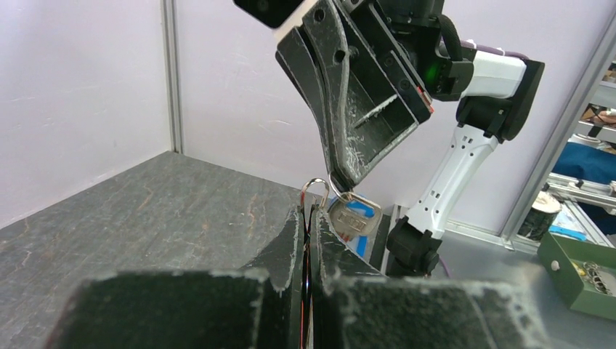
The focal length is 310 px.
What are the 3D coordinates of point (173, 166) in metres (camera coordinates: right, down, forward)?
(-0.412, -0.025, 0.922)

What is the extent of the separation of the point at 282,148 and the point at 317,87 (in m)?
0.744

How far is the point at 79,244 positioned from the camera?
606mm

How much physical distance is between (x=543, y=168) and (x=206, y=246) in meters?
0.780

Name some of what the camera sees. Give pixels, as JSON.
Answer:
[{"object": "keyring", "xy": [317, 187]}]

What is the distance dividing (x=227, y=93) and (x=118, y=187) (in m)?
0.384

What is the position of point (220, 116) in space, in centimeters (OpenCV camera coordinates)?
(-28.2, -17.9, 95.6)

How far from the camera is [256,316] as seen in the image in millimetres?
36

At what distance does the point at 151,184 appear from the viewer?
2.700ft

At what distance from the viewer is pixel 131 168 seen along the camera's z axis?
0.884 meters

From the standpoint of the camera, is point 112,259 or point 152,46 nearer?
point 112,259

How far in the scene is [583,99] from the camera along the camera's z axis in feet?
2.129

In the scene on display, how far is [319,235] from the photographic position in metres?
0.107

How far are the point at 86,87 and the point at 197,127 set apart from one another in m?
0.327

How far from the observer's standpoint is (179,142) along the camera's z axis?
1.035 meters

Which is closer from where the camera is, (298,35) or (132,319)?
(132,319)

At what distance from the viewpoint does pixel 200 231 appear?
687 millimetres

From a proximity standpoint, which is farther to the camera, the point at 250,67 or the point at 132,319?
the point at 250,67
